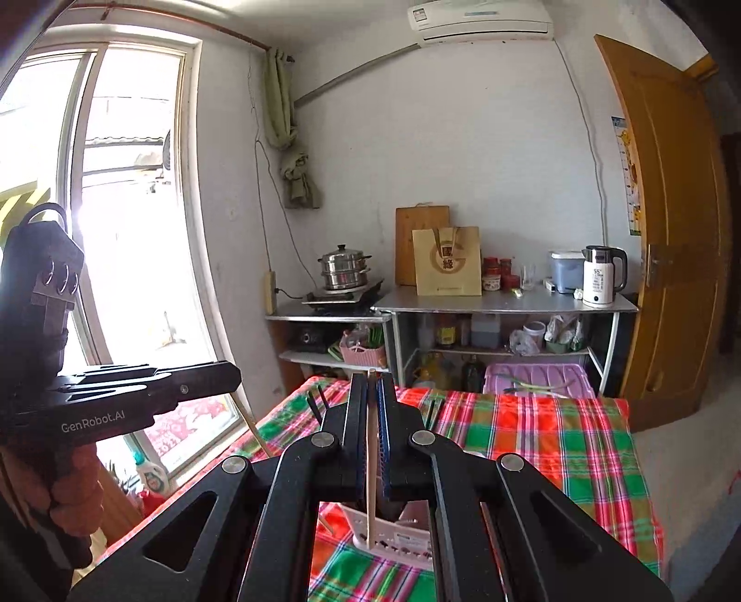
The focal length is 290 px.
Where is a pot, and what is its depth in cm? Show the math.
Position in the image: (343, 266)
Endpoints: (322, 270), (365, 264)
Span in the image = sqrt((365 - 322)**2 + (270 - 264)**2) = 43 px
Real span ~ 23.0 cm
Depth = focal length * real span / span in the image = 290 * 23.0 / 43 = 155.1 cm
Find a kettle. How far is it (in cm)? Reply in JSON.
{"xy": [600, 287], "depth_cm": 83.9}
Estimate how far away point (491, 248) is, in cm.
140.1
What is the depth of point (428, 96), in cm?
126.2
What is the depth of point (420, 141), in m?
1.380
